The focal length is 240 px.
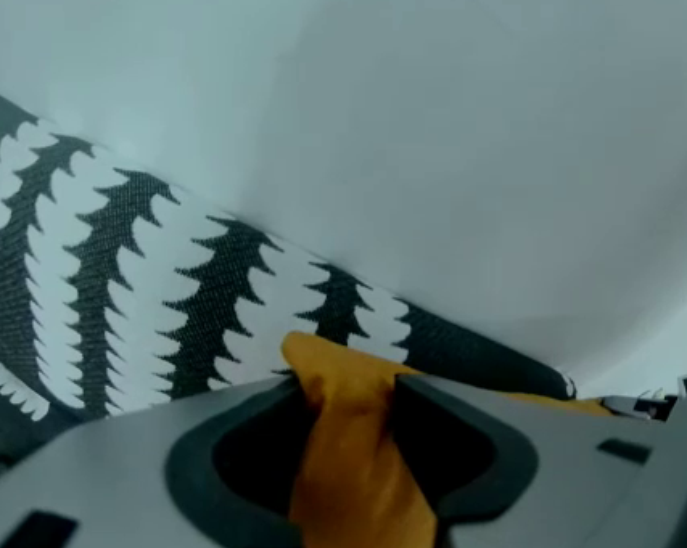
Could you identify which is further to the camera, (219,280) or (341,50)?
(219,280)

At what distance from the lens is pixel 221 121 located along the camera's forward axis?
0.10 meters

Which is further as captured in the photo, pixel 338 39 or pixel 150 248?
pixel 150 248

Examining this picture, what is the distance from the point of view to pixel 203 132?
0.11m

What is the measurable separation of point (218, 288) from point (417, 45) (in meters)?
0.15

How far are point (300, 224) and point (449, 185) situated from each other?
0.09 metres

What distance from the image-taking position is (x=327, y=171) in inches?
4.78

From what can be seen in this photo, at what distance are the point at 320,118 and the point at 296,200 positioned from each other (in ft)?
0.16

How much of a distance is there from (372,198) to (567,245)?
0.16 m

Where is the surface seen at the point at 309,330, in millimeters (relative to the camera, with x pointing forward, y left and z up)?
(136, 19, -32)

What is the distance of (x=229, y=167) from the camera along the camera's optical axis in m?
0.12

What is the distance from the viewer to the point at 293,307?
0.13 meters

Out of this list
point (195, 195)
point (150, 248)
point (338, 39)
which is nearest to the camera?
point (338, 39)

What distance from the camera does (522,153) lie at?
0.348 ft

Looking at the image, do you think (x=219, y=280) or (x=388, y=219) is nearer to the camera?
(x=219, y=280)

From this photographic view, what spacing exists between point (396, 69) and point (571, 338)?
362 mm

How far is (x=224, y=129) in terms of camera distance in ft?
0.35

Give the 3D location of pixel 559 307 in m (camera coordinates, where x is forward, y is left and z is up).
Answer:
(0.197, -0.218, -0.037)

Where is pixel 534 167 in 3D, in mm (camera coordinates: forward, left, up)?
(110, -111, 60)

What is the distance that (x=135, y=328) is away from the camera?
0.11m

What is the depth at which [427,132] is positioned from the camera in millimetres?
105

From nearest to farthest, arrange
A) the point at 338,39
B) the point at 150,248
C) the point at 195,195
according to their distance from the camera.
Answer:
the point at 338,39
the point at 150,248
the point at 195,195

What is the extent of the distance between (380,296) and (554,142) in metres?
0.14
